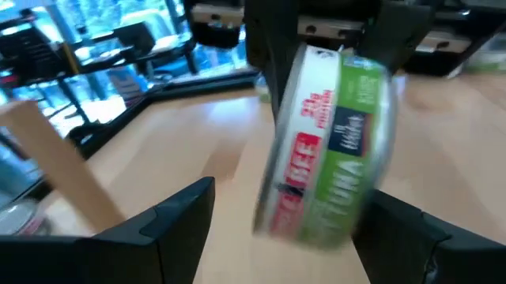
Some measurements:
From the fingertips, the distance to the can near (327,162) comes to 4 centimetres.
